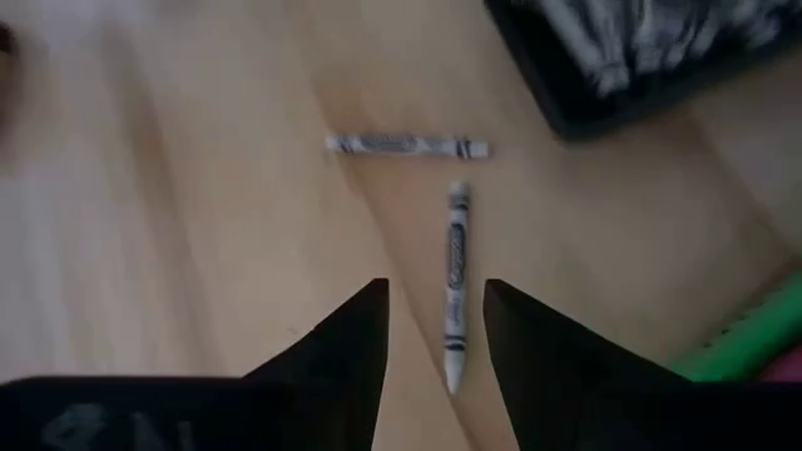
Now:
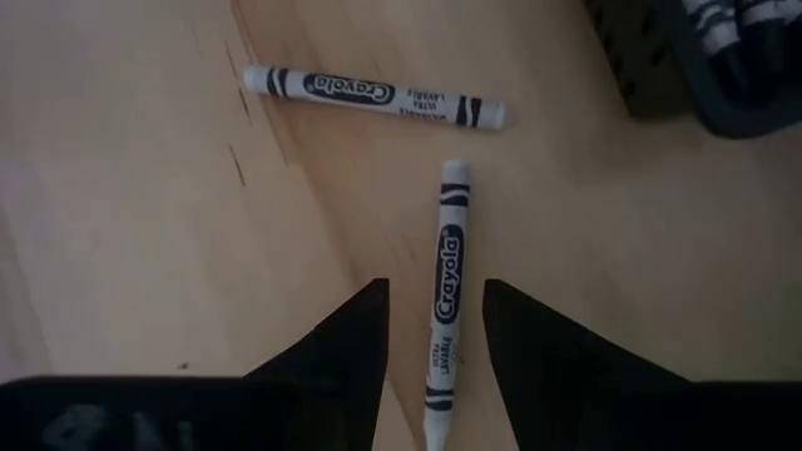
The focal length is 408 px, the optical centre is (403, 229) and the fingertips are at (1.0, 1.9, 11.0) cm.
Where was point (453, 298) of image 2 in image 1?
[460, 272]
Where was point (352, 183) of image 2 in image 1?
[396, 203]
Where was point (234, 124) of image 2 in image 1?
[322, 176]
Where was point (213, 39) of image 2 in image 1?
[308, 121]
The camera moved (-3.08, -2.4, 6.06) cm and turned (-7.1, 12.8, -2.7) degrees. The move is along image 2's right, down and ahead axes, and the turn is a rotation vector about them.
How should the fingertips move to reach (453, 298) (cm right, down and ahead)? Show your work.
In image 1: (460, 272)
Lens distortion: small
With the camera's turn undone = (460, 272) rotated by (7.1, -12.8, 2.7) degrees = (367, 221)
Shift in x = 367 - 453 = -86 px
Pixels from centre = 367 - 403 = -36 px
Depth = (focal length * move right - pixels from centre * move ahead) / shift = (408 * (-3.08) - (-36) * 6.06) / (-86) = (-1256.64 - (-218.16)) / (-86) = -1038.48 / (-86) = 12.1 cm
Right of the camera = (x - centre x) * depth / focal length = (453 - 403) * 12.1 / 408 = 1.5 cm
Down from the camera = (y - centre y) * depth / focal length = (298 - 229) * 12.1 / 408 = 2.0 cm
Offset = (right, down, depth) - fingertips = (1.5, 2.0, 12.1) - (1.0, 1.9, 11.0) = (0.5, 0.1, 1.1) cm
Between the fingers? maybe
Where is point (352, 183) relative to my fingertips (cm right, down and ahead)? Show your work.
In image 1: (396, 203)
Lens distortion: small
With the camera's turn undone = (396, 203) rotated by (7.1, -12.8, 2.7) degrees = (304, 147)
Shift in x = 304 - 352 = -48 px
Pixels from centre = 304 - 403 = -99 px
Depth = (focal length * move right - pixels from centre * move ahead) / shift = (408 * (-3.08) - (-99) * 6.06) / (-48) = (-1256.64 - (-599.94)) / (-48) = -656.7 / (-48) = 13.7 cm
Right of the camera = (x - centre x) * depth / focal length = (352 - 403) * 13.7 / 408 = -1.7 cm
Down from the camera = (y - centre y) * depth / focal length = (183 - 229) * 13.7 / 408 = -1.5 cm
Offset = (right, down, depth) - fingertips = (-1.7, -1.5, 13.7) - (1.0, 1.9, 11.0) = (-2.7, -3.4, 2.7) cm
Between the fingers? no
